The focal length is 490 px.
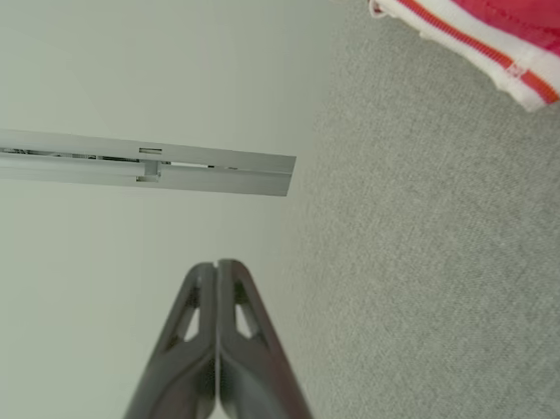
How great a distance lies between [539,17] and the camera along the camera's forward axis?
0.482 ft

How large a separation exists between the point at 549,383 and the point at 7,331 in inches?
37.19

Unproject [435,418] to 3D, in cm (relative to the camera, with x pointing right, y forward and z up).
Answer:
(6.5, 21.8, -8.9)

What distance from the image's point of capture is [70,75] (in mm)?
686

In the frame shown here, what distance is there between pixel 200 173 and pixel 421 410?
624mm

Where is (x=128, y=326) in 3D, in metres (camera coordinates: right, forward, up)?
(-0.292, 0.921, -0.228)

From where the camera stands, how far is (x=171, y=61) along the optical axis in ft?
2.32

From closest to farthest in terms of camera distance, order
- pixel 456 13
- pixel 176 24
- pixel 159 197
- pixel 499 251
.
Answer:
1. pixel 456 13
2. pixel 499 251
3. pixel 176 24
4. pixel 159 197

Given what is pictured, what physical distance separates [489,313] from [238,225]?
68.6cm

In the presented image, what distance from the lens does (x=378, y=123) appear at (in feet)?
0.95

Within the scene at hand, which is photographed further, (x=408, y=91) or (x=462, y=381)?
(x=408, y=91)

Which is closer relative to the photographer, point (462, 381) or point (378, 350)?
point (462, 381)

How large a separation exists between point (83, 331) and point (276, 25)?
2.126 ft

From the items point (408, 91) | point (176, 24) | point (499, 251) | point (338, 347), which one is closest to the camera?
point (499, 251)

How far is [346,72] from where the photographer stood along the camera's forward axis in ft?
1.14

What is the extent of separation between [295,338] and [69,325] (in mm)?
670

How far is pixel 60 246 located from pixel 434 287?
735 millimetres

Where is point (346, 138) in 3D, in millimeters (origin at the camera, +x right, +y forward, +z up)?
(41, 331, 45)

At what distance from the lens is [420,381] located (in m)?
0.23

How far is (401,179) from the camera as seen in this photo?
261 mm

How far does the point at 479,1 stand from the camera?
0.16 metres

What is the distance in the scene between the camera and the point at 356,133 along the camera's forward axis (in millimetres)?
316
